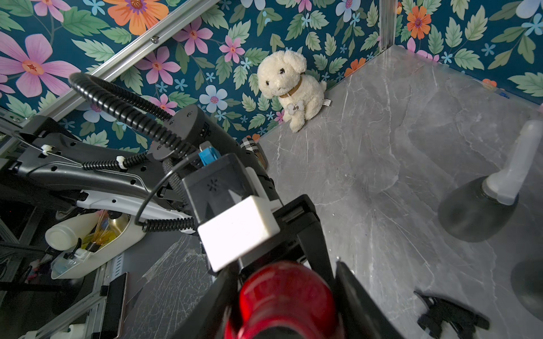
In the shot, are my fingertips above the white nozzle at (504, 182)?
no

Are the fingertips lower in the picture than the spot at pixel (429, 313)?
no

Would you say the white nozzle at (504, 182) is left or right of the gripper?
right

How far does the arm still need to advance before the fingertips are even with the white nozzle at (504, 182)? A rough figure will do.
0.14 meters

